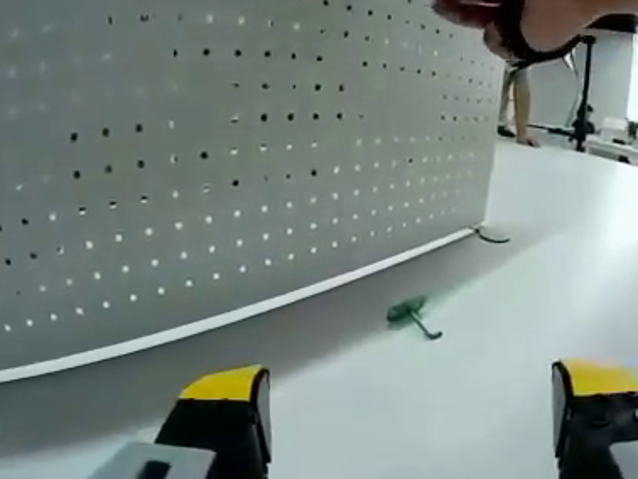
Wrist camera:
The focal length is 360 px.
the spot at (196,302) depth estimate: 0.30 m
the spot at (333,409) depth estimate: 0.24 m
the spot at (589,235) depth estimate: 0.50 m
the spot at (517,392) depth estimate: 0.23 m
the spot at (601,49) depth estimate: 3.44 m
